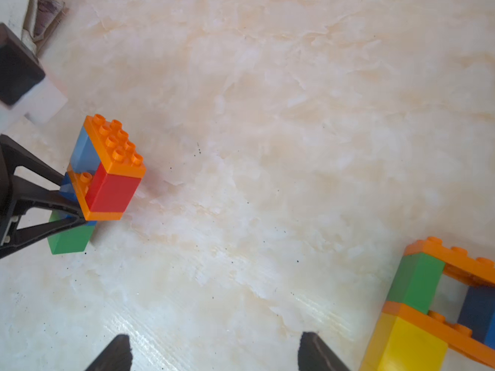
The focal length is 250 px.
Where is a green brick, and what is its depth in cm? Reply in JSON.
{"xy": [420, 269], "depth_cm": 18.7}
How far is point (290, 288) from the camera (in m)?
0.232
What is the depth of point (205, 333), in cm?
24.0
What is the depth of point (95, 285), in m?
0.282
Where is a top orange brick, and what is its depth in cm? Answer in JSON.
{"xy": [122, 162], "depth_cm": 19.5}
